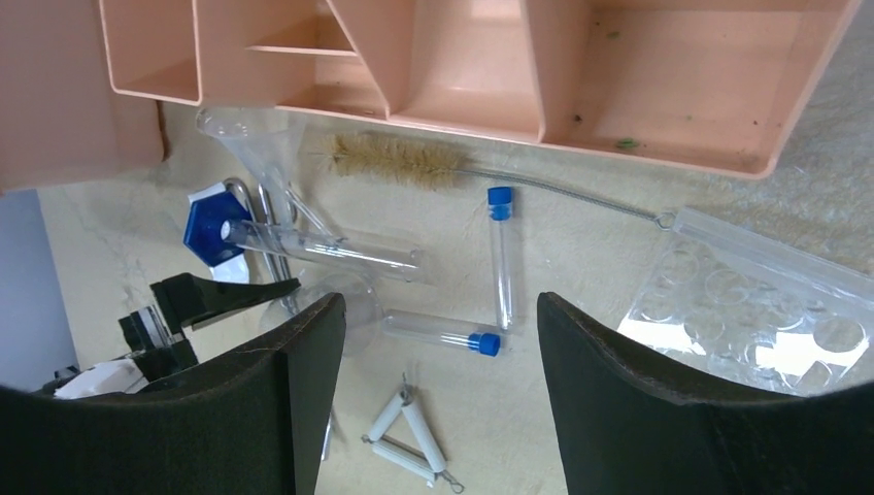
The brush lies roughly 5 in from the fingertips.
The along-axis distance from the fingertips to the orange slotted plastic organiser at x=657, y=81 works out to 4 in.
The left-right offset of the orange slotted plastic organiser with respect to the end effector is 4 in to the right.
